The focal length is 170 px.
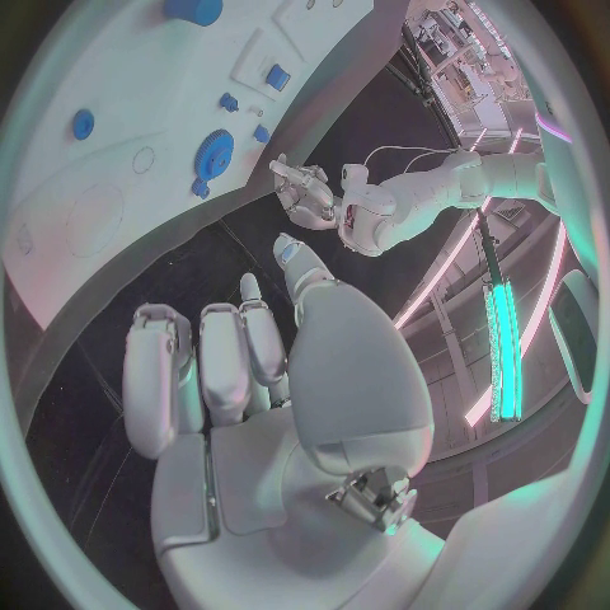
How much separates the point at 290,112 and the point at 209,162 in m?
0.205

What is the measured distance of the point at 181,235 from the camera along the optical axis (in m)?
0.257

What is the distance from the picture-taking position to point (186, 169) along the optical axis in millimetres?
161

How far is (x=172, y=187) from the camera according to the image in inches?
6.28

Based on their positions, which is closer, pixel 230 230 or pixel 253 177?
pixel 253 177

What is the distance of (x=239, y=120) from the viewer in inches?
6.90

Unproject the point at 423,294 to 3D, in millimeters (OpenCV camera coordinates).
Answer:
(1907, -125, 2244)

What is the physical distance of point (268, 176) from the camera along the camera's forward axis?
44.0 cm

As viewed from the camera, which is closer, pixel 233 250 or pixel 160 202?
pixel 160 202

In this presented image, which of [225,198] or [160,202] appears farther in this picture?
[225,198]

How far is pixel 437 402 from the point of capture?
81.09 inches

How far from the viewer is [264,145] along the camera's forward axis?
289 mm

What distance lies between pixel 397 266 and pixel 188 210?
1.272 meters

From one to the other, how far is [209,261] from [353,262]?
870 mm

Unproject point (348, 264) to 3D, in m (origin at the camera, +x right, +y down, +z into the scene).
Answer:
(0.325, -0.210, 1.105)

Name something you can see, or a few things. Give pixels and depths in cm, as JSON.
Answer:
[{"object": "blue gear", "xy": [212, 153], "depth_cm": 16.5}]

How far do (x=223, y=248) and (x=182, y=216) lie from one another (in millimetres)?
546

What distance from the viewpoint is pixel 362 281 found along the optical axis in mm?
1162
